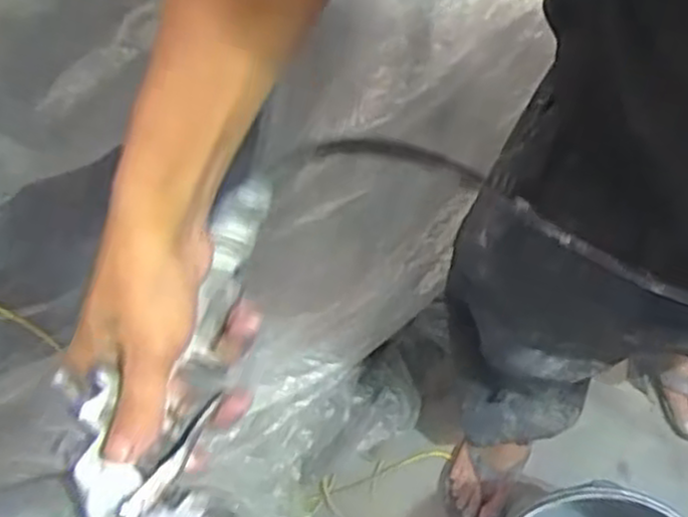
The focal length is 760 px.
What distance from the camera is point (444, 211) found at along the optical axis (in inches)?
39.71

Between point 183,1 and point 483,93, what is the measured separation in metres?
0.59

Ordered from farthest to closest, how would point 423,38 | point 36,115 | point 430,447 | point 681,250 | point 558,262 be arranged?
point 430,447 > point 423,38 > point 36,115 > point 558,262 > point 681,250

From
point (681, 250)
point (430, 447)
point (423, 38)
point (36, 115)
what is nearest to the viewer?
point (681, 250)

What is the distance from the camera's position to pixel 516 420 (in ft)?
3.41

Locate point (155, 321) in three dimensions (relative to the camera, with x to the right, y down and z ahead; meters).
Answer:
(-0.092, 0.033, 0.394)

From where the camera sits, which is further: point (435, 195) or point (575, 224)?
point (435, 195)

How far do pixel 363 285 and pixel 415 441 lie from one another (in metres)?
0.30

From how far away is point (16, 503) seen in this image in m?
0.41

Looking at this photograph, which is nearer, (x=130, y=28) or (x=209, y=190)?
(x=209, y=190)

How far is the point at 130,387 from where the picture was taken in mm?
393

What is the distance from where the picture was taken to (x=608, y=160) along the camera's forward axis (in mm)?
520

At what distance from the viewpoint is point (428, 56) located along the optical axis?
0.91 m

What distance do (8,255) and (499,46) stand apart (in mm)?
623

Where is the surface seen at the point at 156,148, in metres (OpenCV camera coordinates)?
(-0.092, -0.054, 0.410)

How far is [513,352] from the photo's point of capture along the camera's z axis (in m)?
0.77

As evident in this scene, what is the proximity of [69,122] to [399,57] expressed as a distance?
0.36 metres

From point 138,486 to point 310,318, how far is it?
1.979 ft

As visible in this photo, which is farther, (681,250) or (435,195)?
(435,195)

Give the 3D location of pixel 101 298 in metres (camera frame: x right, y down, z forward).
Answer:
(-0.119, 0.022, 0.400)

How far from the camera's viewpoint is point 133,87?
0.83m

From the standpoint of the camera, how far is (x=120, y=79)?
818 millimetres

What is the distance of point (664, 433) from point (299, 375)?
61.9cm
